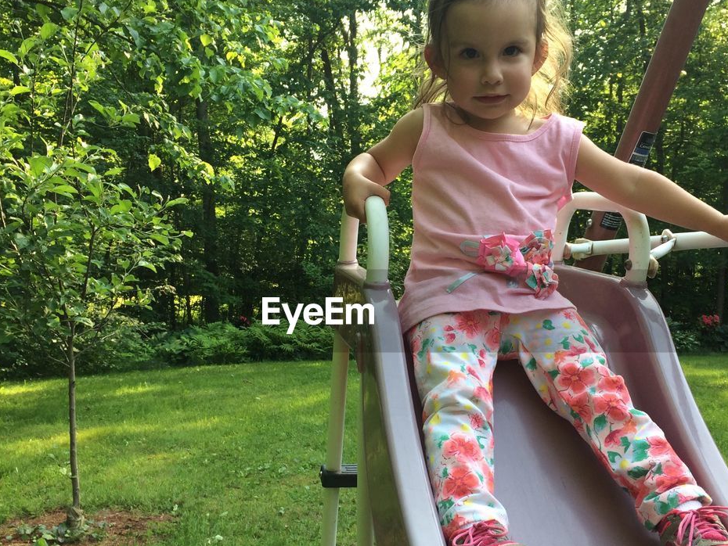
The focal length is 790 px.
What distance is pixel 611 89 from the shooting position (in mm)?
14663

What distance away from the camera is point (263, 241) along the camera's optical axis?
48.0 feet

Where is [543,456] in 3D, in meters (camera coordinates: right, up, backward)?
(0.38, -0.39, -1.65)

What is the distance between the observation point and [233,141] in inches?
564

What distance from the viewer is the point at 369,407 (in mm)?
1540

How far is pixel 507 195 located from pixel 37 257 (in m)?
2.42

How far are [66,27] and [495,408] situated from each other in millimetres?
2881

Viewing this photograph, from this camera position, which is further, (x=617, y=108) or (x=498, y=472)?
(x=617, y=108)

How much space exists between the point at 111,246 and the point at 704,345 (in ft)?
35.2

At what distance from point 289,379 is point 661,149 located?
29.5 ft

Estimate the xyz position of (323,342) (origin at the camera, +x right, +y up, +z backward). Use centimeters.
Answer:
(-60, -104, -1178)

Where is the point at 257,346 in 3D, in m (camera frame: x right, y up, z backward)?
(-1.53, -1.06, -11.35)

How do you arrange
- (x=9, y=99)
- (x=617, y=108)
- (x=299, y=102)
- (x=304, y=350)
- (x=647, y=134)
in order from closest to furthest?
1. (x=647, y=134)
2. (x=9, y=99)
3. (x=299, y=102)
4. (x=304, y=350)
5. (x=617, y=108)

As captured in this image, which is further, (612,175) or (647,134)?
(647,134)

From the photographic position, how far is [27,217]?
3462 millimetres

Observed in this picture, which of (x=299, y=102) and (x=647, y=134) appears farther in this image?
(x=299, y=102)

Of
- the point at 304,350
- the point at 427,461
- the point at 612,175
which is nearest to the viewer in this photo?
the point at 427,461

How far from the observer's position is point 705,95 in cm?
1336

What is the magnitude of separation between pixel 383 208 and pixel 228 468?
12.4ft

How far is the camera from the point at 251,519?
160 inches

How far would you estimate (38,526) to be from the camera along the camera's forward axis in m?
3.90

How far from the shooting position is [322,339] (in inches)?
466

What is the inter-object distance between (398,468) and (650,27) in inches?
557
